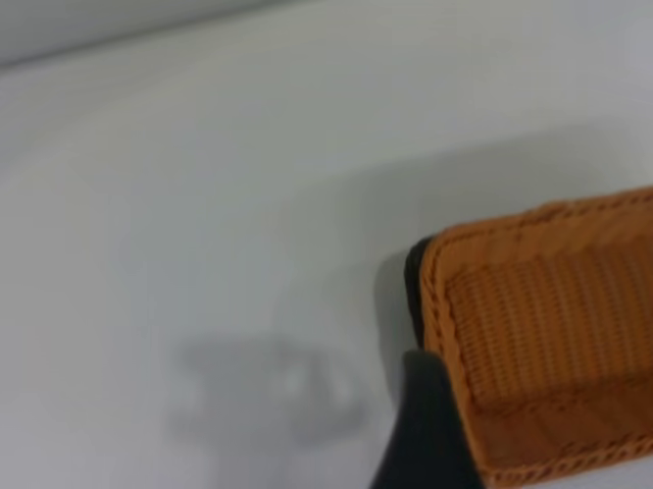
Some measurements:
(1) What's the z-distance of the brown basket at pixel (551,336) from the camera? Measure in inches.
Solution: 23
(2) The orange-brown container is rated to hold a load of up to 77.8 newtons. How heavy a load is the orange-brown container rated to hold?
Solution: It is rated to hold up to 77.8 newtons.
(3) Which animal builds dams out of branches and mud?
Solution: The beaver
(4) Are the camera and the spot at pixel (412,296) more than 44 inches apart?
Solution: No
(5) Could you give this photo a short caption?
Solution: Orange-brown basket on a pale surface
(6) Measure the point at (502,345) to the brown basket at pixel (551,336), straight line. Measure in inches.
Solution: 2
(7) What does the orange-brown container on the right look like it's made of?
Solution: It looks like it's made of a woven, wicker-like material.
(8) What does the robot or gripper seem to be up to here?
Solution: Possibly reaching toward a container
